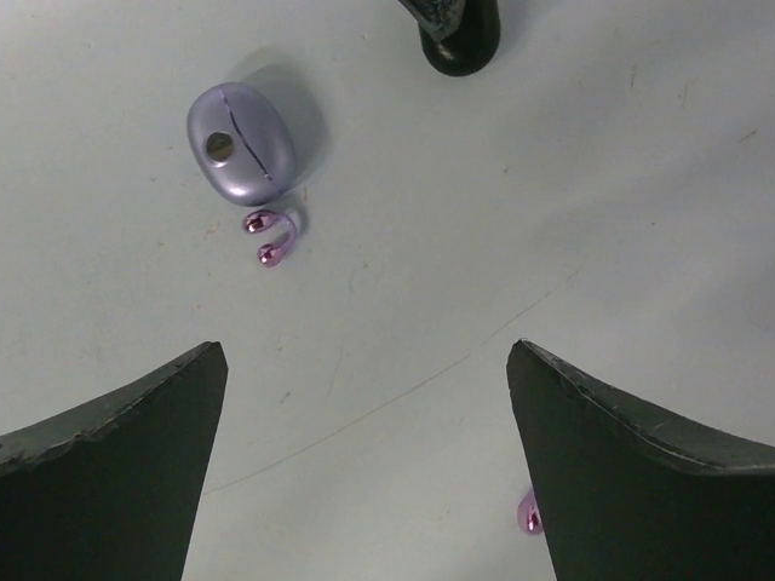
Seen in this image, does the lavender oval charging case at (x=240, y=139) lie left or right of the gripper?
left

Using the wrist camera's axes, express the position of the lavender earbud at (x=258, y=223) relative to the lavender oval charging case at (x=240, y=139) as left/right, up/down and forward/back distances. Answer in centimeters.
0.6 cm to the right, 3.9 cm down, 1.4 cm forward

